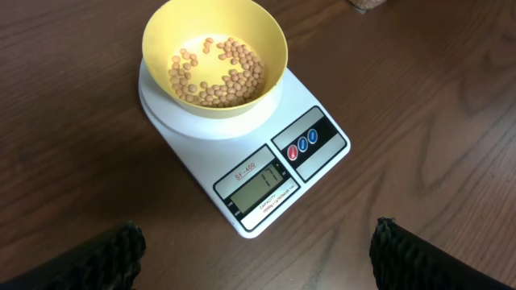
[request] will need to grip the display, how wide is it
Measure in mm.
[reply] Around 19 mm.
[request] How long is the display physically, in mm?
[reply] Around 51 mm.
[request] How far from the camera would you say the display is, in mm?
[reply] Around 251 mm.
